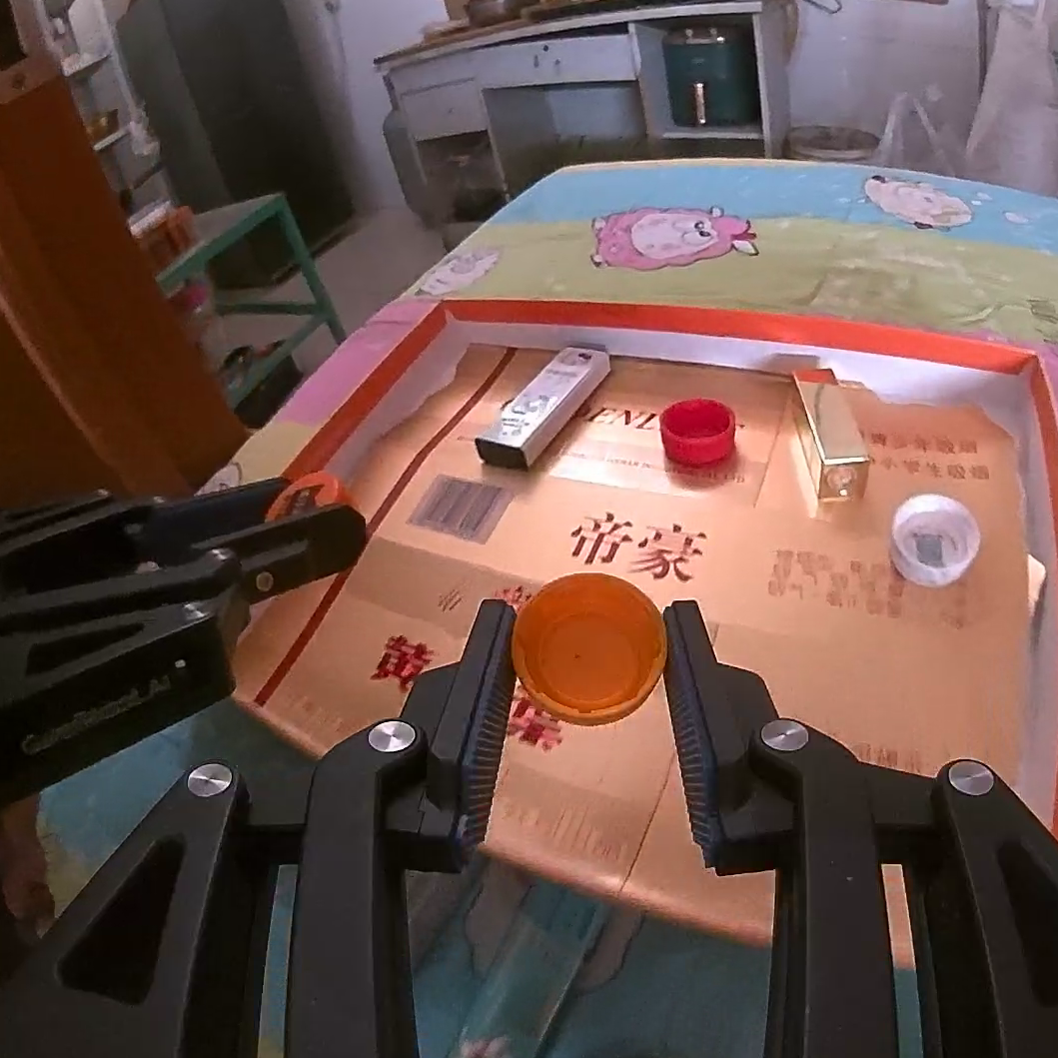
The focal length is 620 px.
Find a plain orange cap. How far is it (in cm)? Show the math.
Location: (588, 657)
Endpoints: (588, 572), (588, 726)
Apparent span = 726 - 572 = 154 px
Actual span ~ 3.1 cm
Distance from the camera = focal length * actual span / apparent span = 620 * 3.1 / 154 = 12.5 cm
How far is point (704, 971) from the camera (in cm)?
11.7
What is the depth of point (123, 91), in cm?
150.0
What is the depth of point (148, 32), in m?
1.431
